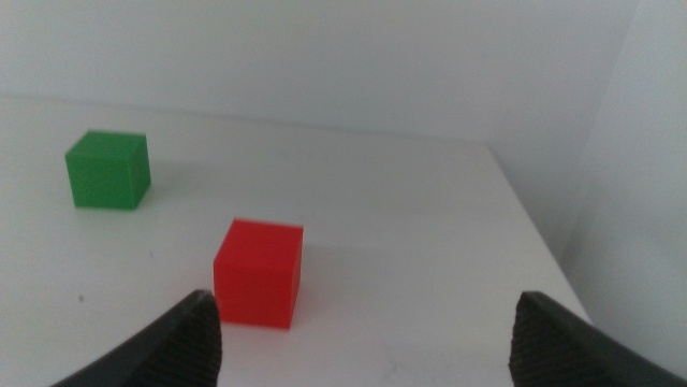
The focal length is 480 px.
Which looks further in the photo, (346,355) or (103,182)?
(103,182)

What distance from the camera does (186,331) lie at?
0.094 meters

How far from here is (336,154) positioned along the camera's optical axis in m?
0.617

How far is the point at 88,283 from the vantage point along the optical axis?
35.7 centimetres

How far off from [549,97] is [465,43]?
0.449 ft

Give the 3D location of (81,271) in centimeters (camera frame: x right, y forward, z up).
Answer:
(-19.3, 36.9, -5.7)

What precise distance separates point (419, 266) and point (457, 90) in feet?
0.972

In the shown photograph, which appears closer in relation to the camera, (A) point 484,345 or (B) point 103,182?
(A) point 484,345

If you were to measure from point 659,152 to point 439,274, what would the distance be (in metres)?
0.291

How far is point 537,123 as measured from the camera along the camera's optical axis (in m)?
0.648

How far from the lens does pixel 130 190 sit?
0.426m

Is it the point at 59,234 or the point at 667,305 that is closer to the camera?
the point at 59,234

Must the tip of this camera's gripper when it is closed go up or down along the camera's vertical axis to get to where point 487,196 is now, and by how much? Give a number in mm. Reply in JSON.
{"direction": "up", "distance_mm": 32}

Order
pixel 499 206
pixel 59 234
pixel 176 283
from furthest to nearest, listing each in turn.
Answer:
1. pixel 499 206
2. pixel 59 234
3. pixel 176 283

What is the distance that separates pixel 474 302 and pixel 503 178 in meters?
0.261

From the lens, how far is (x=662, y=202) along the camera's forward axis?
0.493m

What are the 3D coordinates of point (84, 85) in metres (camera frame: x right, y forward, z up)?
(-0.320, 0.618, 0.140)

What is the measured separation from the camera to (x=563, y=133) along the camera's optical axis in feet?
2.157

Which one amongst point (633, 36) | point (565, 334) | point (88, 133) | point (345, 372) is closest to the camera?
point (565, 334)

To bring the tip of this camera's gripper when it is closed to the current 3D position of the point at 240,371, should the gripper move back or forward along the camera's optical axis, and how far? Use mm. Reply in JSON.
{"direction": "forward", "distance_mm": 179}

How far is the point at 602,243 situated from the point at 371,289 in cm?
36.1

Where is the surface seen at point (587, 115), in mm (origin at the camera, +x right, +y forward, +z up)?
(333, 646, 107)

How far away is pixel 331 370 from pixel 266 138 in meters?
0.392

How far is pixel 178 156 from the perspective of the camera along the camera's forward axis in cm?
56.7

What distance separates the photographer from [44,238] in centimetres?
40.3

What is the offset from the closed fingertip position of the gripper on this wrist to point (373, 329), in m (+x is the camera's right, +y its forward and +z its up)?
(0.018, 0.224, -0.062)

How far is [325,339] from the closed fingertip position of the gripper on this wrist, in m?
0.221
